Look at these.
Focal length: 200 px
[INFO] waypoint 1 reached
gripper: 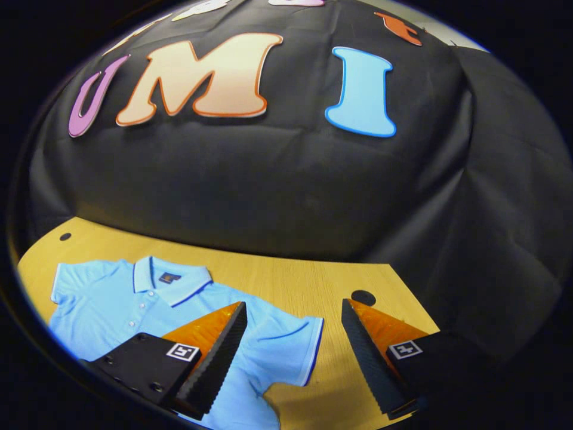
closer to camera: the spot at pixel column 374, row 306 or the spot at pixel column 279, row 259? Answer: the spot at pixel column 374, row 306
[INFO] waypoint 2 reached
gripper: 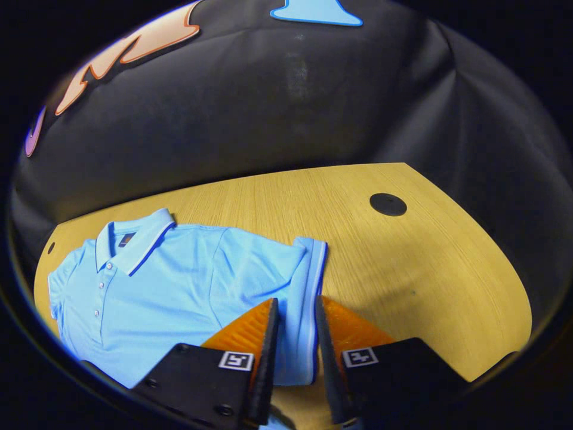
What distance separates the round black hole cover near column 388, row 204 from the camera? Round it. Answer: approximately 0.24 m
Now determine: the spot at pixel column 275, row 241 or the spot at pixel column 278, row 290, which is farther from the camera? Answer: the spot at pixel column 275, row 241
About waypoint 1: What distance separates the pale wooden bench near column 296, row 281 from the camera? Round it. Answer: approximately 0.37 m
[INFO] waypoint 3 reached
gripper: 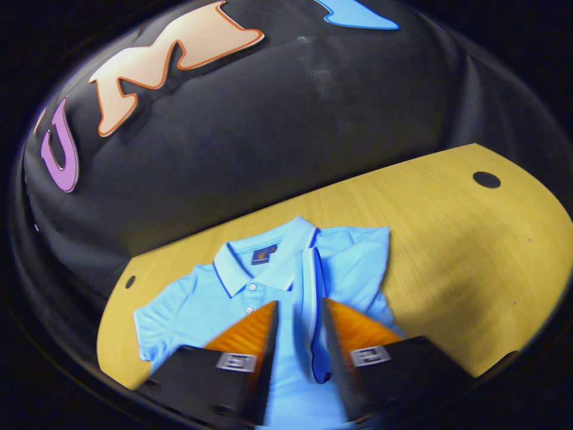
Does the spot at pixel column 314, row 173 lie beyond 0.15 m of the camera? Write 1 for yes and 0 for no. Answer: 1
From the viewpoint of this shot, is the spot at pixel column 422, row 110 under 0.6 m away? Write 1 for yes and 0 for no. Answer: 1
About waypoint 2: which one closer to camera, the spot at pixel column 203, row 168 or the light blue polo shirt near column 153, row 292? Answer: the light blue polo shirt near column 153, row 292
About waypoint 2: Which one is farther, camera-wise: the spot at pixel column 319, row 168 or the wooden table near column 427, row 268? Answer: the spot at pixel column 319, row 168
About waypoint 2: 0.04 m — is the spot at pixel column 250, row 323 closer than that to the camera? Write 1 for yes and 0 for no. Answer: 0
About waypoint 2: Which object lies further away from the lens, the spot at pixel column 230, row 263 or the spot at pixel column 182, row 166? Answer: the spot at pixel column 182, row 166
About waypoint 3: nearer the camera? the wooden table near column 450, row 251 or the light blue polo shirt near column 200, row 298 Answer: the wooden table
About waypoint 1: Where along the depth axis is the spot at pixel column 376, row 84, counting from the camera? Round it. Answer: approximately 0.32 m
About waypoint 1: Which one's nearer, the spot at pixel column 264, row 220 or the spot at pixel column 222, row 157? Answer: the spot at pixel column 222, row 157
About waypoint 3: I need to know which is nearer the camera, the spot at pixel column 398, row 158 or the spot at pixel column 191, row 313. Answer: the spot at pixel column 191, row 313
